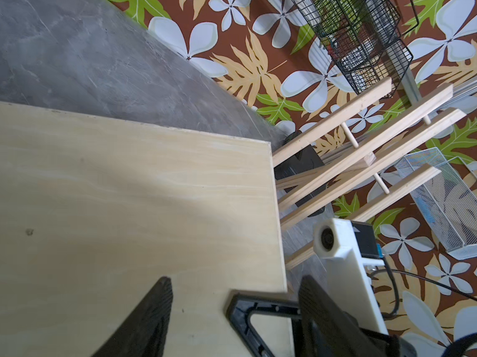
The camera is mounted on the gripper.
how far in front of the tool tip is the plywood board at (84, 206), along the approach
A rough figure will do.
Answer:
0.05 metres
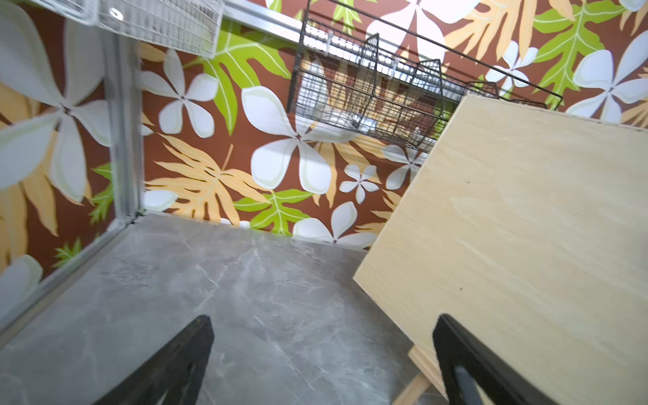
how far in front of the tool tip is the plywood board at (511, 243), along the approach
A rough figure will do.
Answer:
0.14 metres
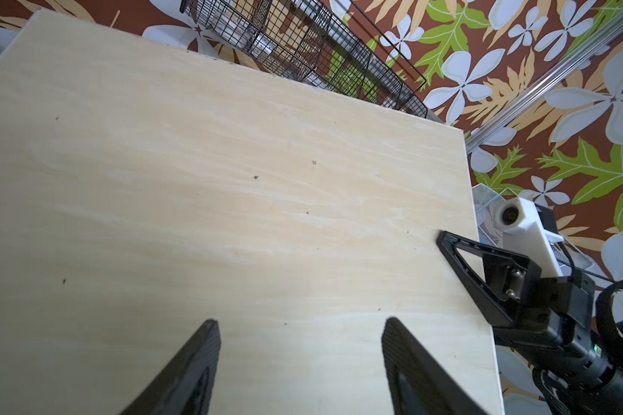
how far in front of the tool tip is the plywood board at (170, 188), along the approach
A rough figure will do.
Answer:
0.11 metres
